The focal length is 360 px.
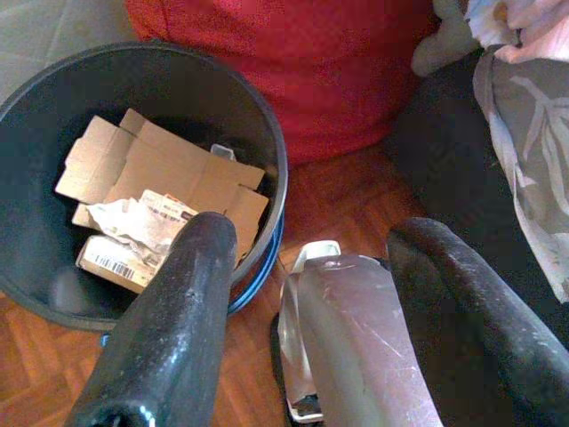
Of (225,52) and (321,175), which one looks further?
(321,175)

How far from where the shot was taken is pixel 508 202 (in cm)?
42.4

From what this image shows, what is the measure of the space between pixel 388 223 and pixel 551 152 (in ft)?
1.008

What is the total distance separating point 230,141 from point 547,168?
1.206ft

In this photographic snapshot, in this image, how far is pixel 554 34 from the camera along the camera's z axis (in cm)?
27.2

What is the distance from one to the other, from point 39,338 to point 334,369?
0.579 m

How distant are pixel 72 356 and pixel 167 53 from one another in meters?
0.468

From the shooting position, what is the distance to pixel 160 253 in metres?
0.440

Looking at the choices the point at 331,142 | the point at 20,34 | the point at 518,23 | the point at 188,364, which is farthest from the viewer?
the point at 331,142

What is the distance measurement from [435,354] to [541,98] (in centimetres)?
37.5

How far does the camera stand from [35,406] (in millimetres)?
526

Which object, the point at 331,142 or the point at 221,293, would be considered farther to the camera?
the point at 331,142

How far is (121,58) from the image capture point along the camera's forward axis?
0.393 m

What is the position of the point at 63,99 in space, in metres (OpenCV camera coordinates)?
(-0.248, -0.128, 0.402)

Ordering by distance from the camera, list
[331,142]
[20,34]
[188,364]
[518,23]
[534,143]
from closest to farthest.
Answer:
[188,364] → [518,23] → [534,143] → [20,34] → [331,142]

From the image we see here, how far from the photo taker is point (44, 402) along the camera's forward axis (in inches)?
20.79

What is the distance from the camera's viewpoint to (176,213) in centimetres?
48.3

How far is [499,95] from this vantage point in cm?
39.6

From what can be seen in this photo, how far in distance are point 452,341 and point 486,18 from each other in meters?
0.380

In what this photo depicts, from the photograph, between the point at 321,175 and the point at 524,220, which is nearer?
the point at 524,220

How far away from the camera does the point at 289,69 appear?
0.443 meters

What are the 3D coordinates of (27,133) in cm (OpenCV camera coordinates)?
(-27.7, -8.5, 38.5)

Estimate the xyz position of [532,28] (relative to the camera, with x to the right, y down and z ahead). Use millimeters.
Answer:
(206, -153, 293)
